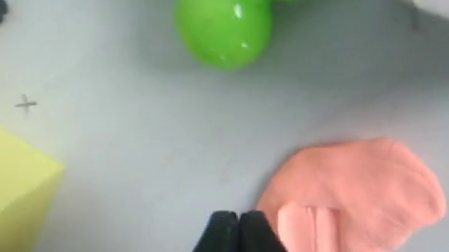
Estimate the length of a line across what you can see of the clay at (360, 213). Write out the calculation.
Real size ~ 4.5 cm
Opposite edges: (309, 147), (390, 251)
Apparent size = sqrt((390 - 309)**2 + (251 - 147)**2) = 132 px
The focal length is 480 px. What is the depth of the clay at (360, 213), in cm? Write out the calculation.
Distance from the camera = focal length * real size / apparent size = 480 * 4.5 / 132 = 16.4 cm
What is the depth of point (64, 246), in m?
0.217
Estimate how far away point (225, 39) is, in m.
0.145
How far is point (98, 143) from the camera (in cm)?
19.7
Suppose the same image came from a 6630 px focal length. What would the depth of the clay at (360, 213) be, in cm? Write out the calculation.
Distance from the camera = focal length * real size / apparent size = 6630 * 4.5 / 132 = 226.0 cm
